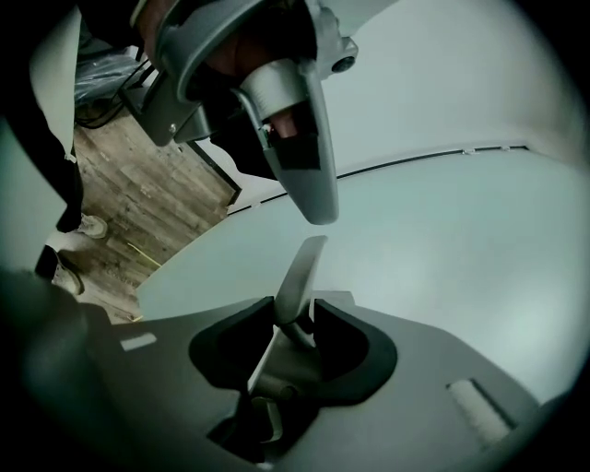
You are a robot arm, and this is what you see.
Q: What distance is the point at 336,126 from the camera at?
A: around 22.7 in
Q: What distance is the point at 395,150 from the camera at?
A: around 21.7 in
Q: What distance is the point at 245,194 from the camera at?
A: around 39.8 in
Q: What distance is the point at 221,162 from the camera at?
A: around 36.0 in
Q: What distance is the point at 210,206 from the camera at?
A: around 35.9 in
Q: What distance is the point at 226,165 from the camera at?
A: around 36.7 in
